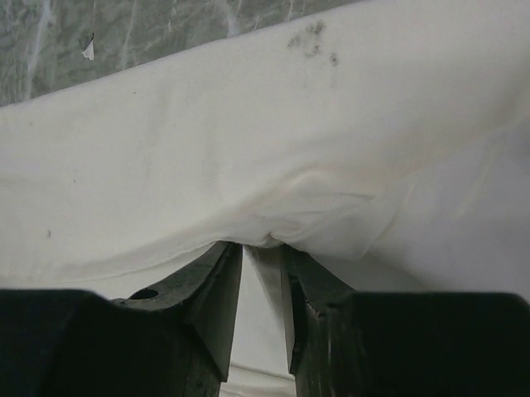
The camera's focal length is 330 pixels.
L/R of the white cloth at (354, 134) w.r.t. gripper: right
fingertip plane to the white cloth: 2.4 cm
